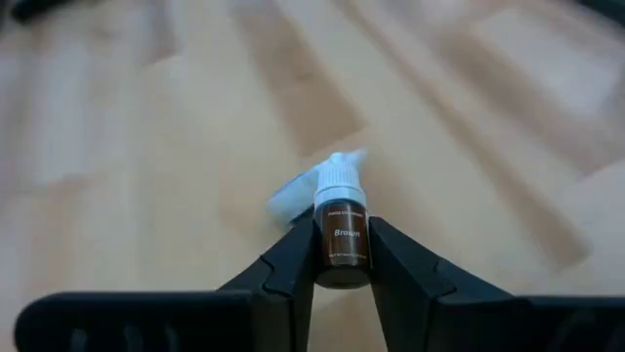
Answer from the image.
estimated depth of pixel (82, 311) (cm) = 3
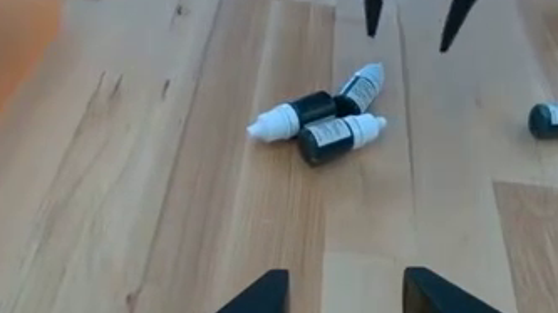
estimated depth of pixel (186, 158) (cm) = 28
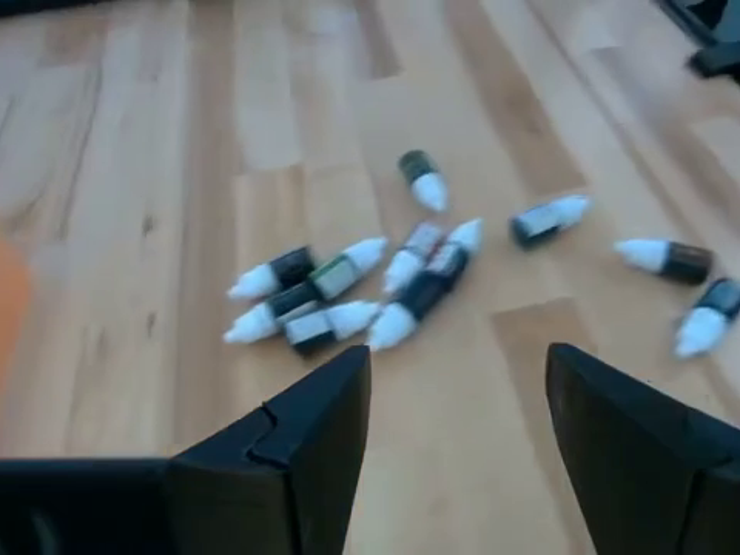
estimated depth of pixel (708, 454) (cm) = 6
